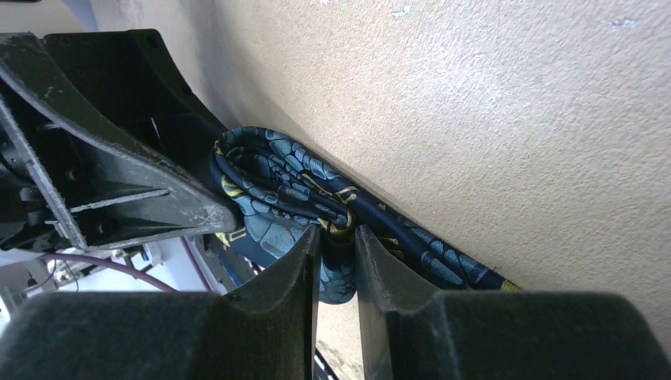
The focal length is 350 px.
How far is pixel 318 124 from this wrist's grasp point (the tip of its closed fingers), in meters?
0.048

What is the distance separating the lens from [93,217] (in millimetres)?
171

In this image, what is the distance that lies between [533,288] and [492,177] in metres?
0.035

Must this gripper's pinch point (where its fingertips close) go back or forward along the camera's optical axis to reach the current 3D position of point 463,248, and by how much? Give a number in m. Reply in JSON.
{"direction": "back", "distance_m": 0.034}

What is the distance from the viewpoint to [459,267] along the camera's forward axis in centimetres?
11.3

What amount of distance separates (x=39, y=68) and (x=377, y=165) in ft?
0.484

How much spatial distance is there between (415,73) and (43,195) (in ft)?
0.620

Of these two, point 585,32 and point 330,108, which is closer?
point 585,32

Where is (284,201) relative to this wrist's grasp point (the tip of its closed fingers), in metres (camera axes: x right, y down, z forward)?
(-0.024, -0.013, 0.003)

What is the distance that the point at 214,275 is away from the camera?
0.421 m

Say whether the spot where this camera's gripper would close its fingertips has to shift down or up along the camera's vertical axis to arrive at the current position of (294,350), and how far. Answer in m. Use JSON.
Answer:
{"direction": "down", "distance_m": 0.018}

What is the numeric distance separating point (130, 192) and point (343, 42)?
0.397ft

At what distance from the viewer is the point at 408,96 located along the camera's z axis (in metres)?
0.110

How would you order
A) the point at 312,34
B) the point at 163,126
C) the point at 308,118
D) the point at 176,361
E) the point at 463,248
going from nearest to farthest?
the point at 176,361
the point at 463,248
the point at 312,34
the point at 308,118
the point at 163,126

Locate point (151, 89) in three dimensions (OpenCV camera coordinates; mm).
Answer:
(-111, -62, 199)

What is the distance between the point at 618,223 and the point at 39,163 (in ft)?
0.691

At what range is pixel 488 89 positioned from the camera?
0.293 ft

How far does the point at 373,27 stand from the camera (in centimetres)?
11.1

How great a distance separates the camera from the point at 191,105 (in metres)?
0.199

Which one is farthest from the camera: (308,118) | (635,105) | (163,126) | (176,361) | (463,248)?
(163,126)

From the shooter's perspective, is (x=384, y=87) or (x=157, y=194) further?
(x=157, y=194)

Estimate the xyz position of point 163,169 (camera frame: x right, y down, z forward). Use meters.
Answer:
(-0.081, -0.012, 0.155)

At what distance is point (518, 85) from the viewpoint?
83 millimetres

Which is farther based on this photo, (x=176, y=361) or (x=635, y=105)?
(x=635, y=105)

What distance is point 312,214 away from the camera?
14.4 centimetres

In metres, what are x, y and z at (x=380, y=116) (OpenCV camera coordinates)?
(0.014, -0.028, 0.123)

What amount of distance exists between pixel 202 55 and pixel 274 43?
9.5 cm
